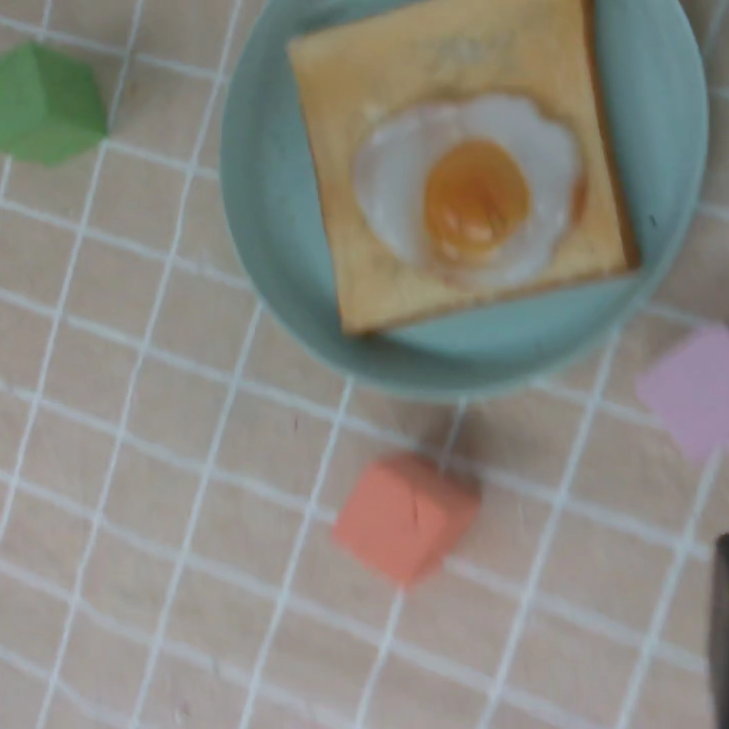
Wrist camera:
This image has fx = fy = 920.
Suppose a tracker confused the two and placed the green cube at (43, 117) at the toast at (443, 49)'s location. In the image, is its error toward the left or right?
A: right B: left
Answer: A
Splitting the picture with one vertical line so the green cube at (43, 117) and the toast at (443, 49) land on different sides, which side gets the green cube at (43, 117): left or right?
A: right B: left
Answer: B
